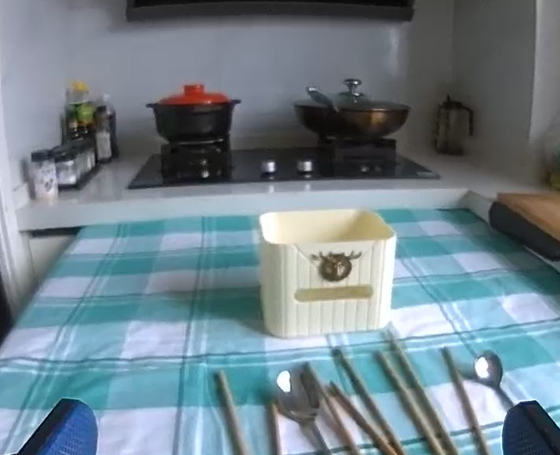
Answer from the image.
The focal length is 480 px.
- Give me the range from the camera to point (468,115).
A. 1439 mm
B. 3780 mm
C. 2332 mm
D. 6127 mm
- A. 1439 mm
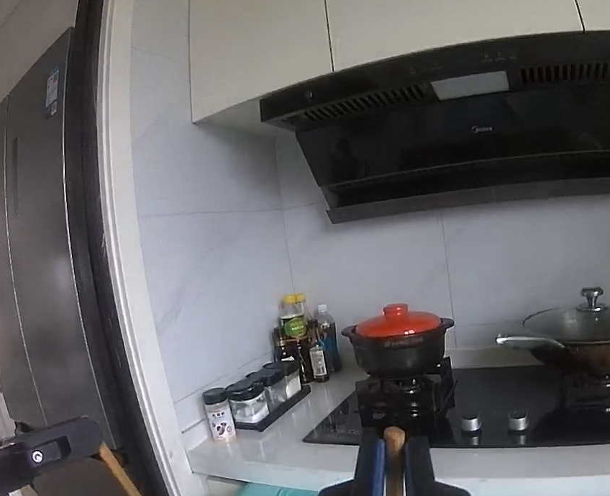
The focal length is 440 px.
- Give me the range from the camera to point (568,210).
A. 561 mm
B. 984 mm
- B. 984 mm
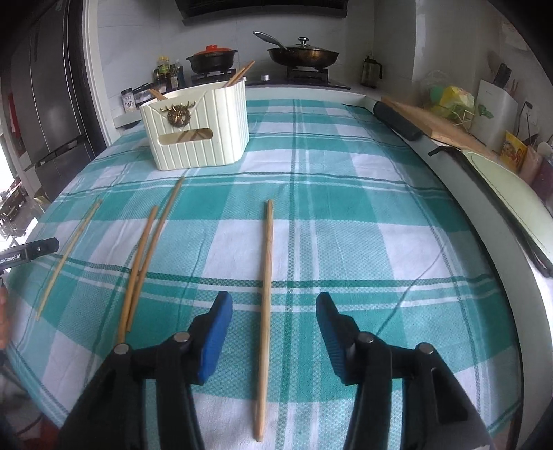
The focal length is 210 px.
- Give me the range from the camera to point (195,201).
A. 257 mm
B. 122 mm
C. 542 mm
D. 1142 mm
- A. 257 mm
